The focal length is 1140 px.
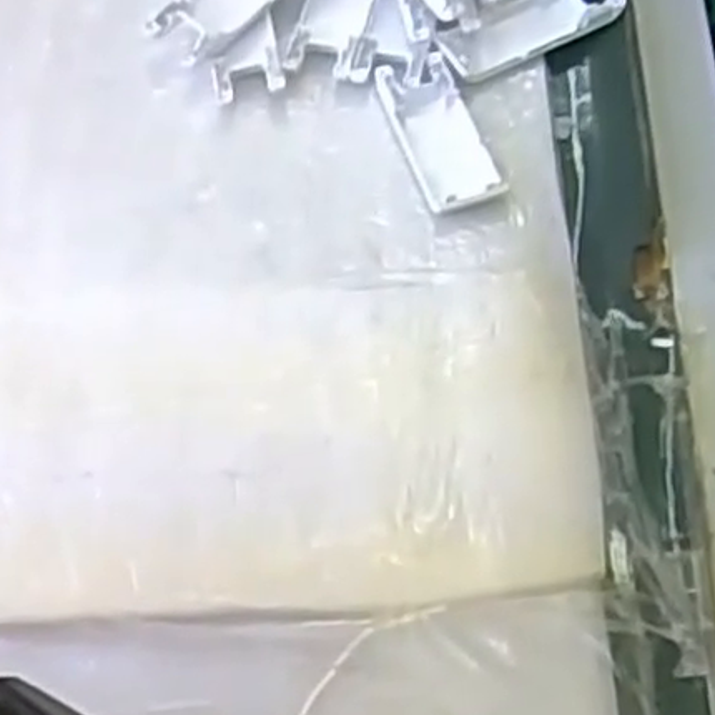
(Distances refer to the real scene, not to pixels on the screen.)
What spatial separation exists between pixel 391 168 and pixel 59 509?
9.90 inches

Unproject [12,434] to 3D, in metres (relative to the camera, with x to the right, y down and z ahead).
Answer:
(-0.162, 0.036, 0.530)

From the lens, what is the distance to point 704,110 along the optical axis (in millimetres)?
648

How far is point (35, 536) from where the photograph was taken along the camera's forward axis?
504 mm

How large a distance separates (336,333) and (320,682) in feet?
0.554

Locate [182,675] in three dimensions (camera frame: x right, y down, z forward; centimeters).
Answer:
(-7.5, 13.6, 48.0)

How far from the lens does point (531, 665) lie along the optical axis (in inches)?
18.92

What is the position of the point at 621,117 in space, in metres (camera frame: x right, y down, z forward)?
(0.146, -0.133, 0.650)

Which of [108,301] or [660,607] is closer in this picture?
[660,607]

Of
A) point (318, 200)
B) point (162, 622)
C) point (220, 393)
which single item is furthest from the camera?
point (318, 200)

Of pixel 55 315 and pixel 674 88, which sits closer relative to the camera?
pixel 55 315

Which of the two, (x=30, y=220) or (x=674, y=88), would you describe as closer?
(x=30, y=220)

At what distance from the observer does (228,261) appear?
578 millimetres

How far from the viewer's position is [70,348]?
552 mm

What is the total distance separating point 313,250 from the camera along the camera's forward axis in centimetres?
58.4

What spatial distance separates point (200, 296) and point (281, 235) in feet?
0.181

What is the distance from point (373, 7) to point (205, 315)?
22.3 cm

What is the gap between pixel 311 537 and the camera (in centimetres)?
50.4

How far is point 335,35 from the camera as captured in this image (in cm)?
66.3

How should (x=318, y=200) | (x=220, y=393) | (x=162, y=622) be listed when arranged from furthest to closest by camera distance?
(x=318, y=200) → (x=220, y=393) → (x=162, y=622)

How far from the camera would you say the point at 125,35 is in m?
0.665

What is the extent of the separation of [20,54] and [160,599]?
0.344 metres

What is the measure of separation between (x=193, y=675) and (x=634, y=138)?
372 mm
